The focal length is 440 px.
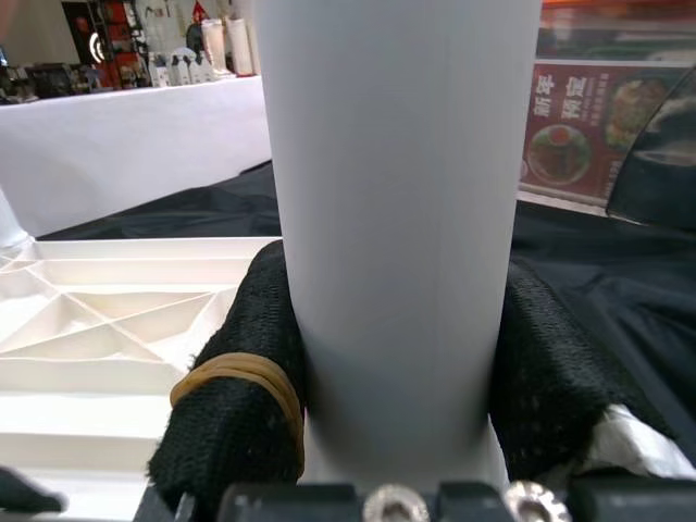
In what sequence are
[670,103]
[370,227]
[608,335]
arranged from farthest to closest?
[670,103] → [608,335] → [370,227]

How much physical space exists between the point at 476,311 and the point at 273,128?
0.125 feet

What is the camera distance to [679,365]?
1.032 feet

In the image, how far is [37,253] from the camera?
20.47 inches

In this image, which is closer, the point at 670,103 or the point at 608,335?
the point at 608,335

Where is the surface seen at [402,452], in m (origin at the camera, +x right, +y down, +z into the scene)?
(0.009, 0.032, 0.071)

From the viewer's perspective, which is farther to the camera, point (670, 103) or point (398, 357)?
point (670, 103)

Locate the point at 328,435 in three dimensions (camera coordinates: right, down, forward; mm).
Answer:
(-3, 30, 75)

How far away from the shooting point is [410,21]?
0.051m

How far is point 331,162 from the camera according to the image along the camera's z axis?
5.6cm

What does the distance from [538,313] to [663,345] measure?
34.5 centimetres

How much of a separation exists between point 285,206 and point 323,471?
4.8 cm

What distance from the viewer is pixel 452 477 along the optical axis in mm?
74

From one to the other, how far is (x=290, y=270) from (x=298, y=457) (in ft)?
0.087

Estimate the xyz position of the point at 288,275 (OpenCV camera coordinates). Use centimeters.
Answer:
(-0.9, 0.3, 6.9)

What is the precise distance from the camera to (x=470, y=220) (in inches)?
2.27

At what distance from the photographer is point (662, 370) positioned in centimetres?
31.2

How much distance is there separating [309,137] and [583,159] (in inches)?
25.82

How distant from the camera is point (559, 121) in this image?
2.022 feet

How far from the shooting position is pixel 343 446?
7.4cm

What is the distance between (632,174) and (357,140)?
2.059 ft

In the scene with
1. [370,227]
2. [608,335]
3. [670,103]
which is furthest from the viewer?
[670,103]

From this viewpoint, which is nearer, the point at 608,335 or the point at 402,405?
the point at 402,405
